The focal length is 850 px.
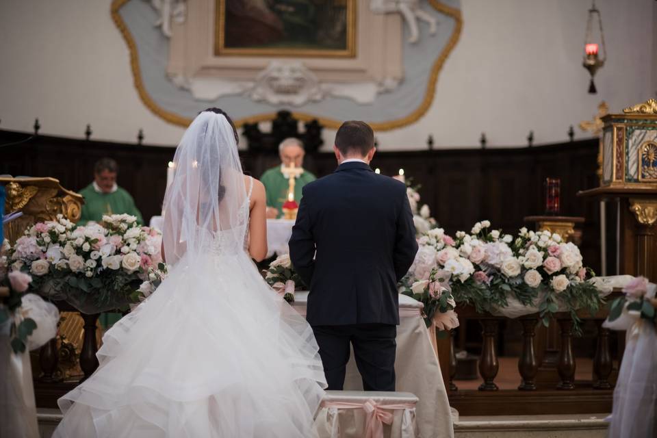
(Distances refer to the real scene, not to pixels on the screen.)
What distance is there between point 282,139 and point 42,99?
3186 millimetres

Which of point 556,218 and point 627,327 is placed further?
point 556,218

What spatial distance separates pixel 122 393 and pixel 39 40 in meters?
8.43

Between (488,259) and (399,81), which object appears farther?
(399,81)

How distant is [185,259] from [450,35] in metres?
8.15

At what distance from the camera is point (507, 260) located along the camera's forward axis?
17.6 feet

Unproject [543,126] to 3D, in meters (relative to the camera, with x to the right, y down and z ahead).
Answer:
(2.87, -1.23, 11.27)

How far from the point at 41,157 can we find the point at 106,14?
225cm

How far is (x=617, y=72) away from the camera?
1088 cm

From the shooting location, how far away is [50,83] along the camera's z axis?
11.1 metres

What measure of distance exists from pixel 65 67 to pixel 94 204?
2759mm

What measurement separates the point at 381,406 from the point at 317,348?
0.50 metres

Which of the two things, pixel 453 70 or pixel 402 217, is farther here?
pixel 453 70

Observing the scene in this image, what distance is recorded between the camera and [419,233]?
841 centimetres

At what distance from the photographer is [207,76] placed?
1159 centimetres

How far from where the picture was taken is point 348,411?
153 inches

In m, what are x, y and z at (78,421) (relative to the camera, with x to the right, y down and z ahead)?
(-1.14, 0.93, 3.87)

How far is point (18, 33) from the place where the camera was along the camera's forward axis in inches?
435

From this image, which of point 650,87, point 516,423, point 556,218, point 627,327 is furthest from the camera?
point 650,87

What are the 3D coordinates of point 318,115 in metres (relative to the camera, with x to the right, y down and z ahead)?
(-0.14, -1.43, 11.64)

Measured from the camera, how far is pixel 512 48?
1145cm

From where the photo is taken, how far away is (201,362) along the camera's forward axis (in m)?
3.92

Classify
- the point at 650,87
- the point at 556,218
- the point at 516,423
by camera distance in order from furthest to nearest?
the point at 650,87
the point at 556,218
the point at 516,423
